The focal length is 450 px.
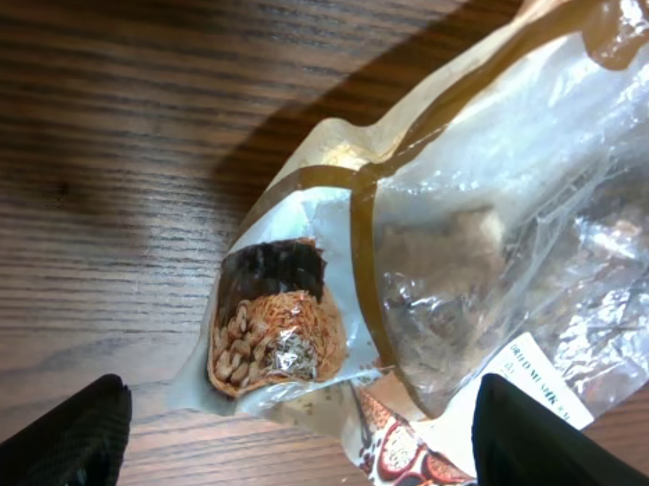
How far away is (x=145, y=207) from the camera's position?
0.102 metres

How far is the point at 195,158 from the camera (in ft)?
0.323

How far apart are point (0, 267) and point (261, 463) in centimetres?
11.1

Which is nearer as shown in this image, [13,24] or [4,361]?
[13,24]

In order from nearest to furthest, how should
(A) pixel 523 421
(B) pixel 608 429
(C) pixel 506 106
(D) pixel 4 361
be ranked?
(A) pixel 523 421 < (C) pixel 506 106 < (D) pixel 4 361 < (B) pixel 608 429

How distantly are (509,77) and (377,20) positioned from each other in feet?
0.097

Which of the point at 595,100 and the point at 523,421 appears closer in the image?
the point at 523,421

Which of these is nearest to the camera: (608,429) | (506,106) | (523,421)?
(523,421)

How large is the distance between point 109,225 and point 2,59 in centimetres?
3.9

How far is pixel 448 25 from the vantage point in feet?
0.311

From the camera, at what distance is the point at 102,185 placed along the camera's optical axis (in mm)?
97

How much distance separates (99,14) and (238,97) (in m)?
0.029

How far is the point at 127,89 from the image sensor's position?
8.8 centimetres

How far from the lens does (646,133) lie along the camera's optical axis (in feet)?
0.362

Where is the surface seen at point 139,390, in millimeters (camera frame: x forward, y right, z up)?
(133, -56, -45)

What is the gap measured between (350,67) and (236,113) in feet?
0.085

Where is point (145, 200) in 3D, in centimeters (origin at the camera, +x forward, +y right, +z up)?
(10.1, -4.1, 1.0)

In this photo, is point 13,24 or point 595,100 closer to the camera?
point 13,24

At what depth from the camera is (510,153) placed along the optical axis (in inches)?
3.98

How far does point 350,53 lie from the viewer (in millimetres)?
93

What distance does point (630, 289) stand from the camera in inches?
5.31

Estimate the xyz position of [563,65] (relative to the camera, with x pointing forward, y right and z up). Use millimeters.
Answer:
(95, 49, 36)
